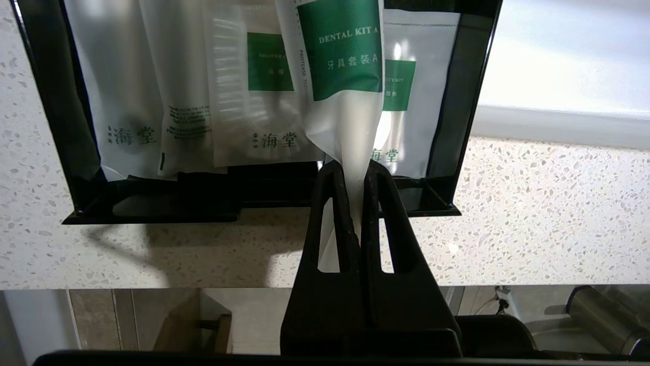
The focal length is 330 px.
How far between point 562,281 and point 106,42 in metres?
0.379

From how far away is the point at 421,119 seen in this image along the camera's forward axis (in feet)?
0.640

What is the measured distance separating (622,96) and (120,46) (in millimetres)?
315

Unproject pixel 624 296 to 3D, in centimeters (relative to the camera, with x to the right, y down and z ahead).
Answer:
(134.5, 49.2, 147.4)

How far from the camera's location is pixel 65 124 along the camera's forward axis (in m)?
0.153

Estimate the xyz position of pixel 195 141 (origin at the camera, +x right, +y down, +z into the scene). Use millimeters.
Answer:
(-69, -24, 174)

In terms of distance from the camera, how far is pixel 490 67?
20.8 cm

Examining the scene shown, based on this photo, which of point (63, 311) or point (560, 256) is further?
point (63, 311)

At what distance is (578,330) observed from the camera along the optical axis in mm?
1586

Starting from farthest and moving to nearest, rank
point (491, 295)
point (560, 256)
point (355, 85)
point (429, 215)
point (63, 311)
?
point (491, 295), point (63, 311), point (560, 256), point (429, 215), point (355, 85)

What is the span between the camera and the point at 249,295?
1330 millimetres

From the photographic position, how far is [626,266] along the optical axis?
30.2cm

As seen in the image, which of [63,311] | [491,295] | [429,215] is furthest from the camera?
[491,295]

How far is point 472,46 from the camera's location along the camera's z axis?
0.171m

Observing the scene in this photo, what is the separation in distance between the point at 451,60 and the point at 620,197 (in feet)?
0.685

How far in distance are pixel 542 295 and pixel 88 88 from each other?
1.842 metres

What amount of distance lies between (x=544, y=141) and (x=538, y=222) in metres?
0.070

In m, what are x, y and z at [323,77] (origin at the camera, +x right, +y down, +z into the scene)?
(-0.001, -0.037, 0.110)

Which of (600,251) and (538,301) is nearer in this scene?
(600,251)

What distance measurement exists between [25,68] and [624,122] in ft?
1.260

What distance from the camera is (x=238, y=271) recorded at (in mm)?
241

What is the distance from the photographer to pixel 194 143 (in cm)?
17.4
